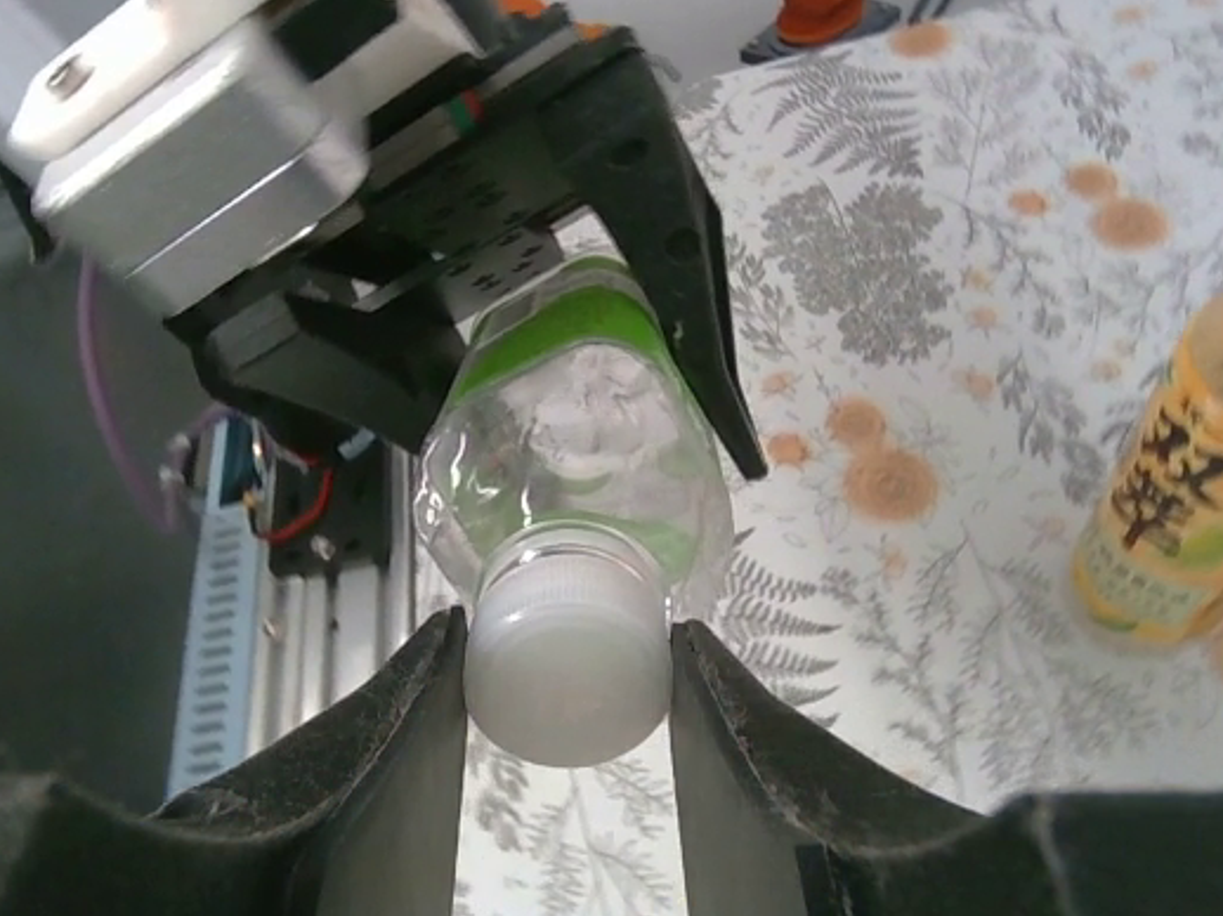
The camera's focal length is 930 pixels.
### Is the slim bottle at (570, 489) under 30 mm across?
Nope

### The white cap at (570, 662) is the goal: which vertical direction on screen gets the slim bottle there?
Down

